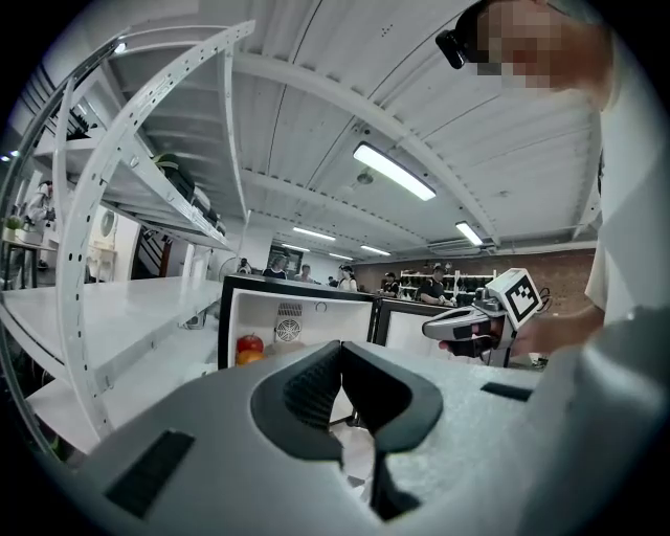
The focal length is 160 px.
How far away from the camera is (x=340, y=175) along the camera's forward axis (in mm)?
2266

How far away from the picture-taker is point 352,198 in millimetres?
2908

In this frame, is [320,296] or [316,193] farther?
[316,193]

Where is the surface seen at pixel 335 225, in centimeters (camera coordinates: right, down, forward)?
(-4.0, -110.7, 431.1)

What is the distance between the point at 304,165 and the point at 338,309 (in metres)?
2.337

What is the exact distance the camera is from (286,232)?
15.716 feet

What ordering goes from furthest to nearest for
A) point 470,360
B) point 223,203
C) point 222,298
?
point 223,203
point 470,360
point 222,298

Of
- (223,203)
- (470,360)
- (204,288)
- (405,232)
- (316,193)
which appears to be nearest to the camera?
(470,360)

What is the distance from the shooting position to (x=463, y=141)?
1155 mm

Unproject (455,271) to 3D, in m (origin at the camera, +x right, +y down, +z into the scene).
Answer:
(3.154, 0.169, 3.617)

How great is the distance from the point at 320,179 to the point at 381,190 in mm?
1029

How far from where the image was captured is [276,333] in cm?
51.2

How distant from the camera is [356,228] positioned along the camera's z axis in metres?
4.261

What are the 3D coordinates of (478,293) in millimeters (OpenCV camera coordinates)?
(251, 50, 222)

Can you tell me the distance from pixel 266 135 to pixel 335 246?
11.395 ft

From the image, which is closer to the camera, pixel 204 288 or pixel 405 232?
pixel 204 288

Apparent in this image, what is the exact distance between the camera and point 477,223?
2.606 meters

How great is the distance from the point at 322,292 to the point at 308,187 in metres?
2.847

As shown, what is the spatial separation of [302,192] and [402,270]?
3.645 meters

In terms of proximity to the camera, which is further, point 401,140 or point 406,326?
point 401,140

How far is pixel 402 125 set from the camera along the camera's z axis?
47.61 inches

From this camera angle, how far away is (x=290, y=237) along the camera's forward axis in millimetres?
4870

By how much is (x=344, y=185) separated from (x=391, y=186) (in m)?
0.768
